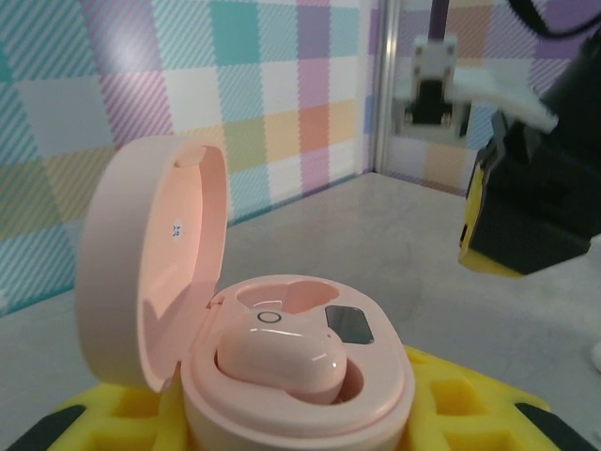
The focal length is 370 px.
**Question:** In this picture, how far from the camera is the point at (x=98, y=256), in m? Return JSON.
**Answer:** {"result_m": 0.046}

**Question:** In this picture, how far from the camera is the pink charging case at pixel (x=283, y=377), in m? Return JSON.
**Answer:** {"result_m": 0.054}

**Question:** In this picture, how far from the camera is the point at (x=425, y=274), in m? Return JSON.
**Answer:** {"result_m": 0.496}

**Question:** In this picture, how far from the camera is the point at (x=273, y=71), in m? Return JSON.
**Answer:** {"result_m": 0.646}

